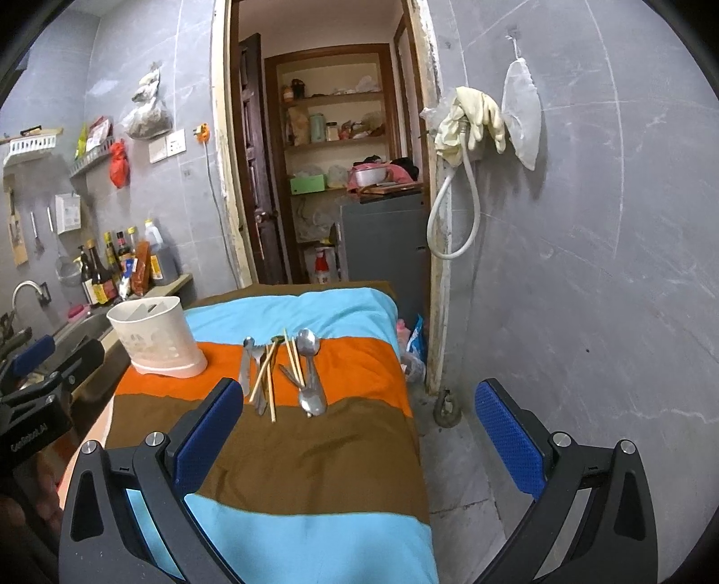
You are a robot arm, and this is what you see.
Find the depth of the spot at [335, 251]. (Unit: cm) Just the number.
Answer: 197.0
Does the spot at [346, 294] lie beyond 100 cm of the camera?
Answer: No.
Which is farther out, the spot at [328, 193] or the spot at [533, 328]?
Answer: spot at [328, 193]
